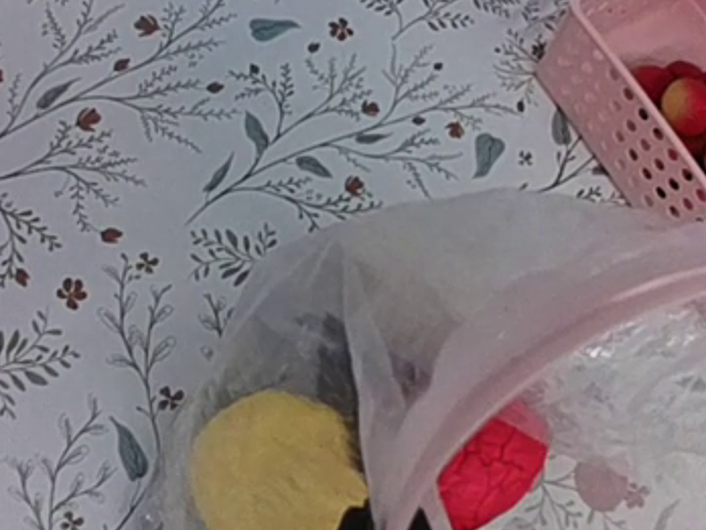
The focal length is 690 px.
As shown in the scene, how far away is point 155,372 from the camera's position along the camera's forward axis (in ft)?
1.181

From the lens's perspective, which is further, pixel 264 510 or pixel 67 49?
pixel 67 49

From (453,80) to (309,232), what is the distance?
0.143m

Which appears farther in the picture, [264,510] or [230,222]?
[230,222]

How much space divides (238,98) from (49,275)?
0.154 meters

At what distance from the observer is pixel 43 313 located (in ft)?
1.167

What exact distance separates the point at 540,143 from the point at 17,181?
0.329 metres

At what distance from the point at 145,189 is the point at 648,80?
342 mm

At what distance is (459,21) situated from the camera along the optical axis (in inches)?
17.84

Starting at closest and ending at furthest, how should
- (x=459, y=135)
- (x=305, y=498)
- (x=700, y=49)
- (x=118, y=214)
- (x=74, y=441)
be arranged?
(x=305, y=498)
(x=74, y=441)
(x=118, y=214)
(x=459, y=135)
(x=700, y=49)

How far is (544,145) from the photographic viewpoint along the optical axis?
43.8 centimetres

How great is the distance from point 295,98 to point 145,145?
96 millimetres

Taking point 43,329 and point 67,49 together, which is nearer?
point 43,329

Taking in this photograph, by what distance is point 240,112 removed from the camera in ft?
1.333

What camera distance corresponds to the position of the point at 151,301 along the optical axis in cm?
36.9

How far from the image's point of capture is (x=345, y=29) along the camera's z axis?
0.435 meters

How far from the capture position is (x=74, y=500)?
1.096ft

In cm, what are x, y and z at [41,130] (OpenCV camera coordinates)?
(-18.7, -7.6, 38.1)

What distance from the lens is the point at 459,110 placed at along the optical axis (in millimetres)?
434

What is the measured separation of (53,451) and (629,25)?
0.485 m

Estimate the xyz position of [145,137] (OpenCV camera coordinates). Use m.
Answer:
(-0.123, -0.074, 0.392)

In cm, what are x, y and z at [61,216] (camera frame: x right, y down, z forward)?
(-16.6, -2.5, 37.1)

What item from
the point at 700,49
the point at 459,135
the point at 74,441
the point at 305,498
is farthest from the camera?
the point at 700,49
